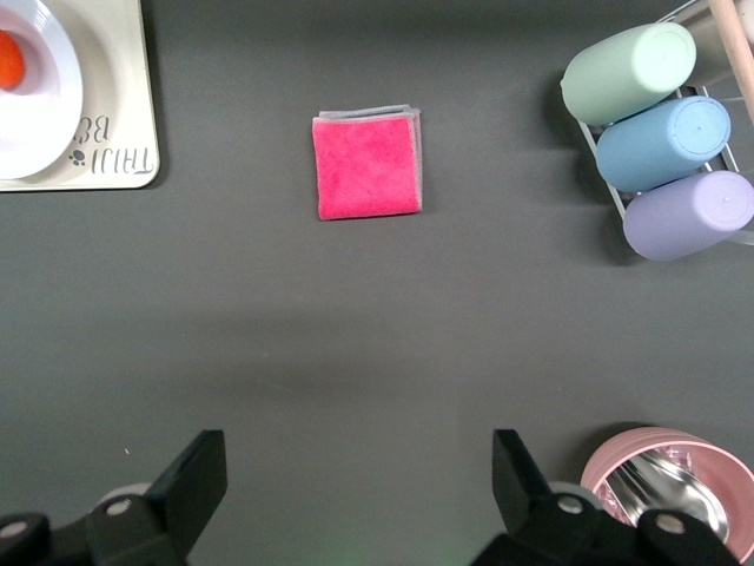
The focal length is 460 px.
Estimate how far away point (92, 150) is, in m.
0.554
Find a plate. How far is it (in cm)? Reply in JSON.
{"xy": [40, 112], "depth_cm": 55.0}
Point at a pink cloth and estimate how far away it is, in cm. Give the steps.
Position in the image: (368, 150)
Endpoints: (364, 110), (372, 215)
Size in pixels = √((372 - 364)² + (215 - 110)²) = 105 px
True size ≈ 12.0 cm
Distance = focal length × true size / size in pixels = 460 × 12.0 / 105 = 52.6 cm
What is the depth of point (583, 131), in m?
0.508
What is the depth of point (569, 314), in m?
0.561
